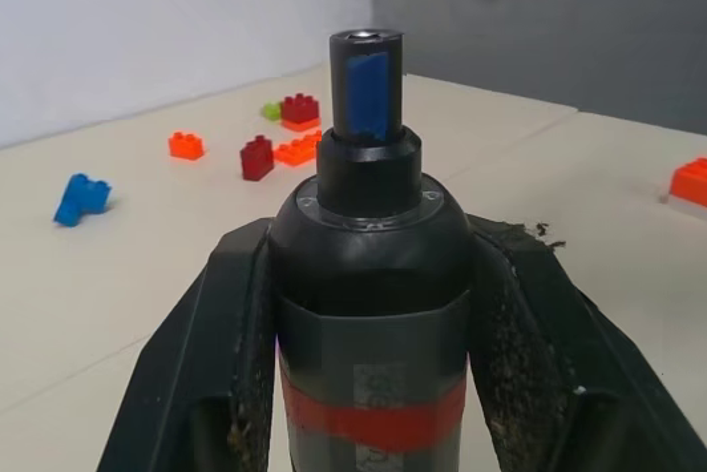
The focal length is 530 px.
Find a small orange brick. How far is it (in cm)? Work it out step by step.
Position in the image: (184, 144)
Edge pixels: (168, 144), (203, 148)
Apparent size = sqrt((203 - 168)^2 + (148 - 144)^2) = 35 px
True size ≈ 3.7 cm
Depth = focal length * true size / apparent size = 530 * 3.7 / 35 = 56.0 cm
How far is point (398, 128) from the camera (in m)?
0.079
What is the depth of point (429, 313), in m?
0.077
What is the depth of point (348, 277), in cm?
7.5
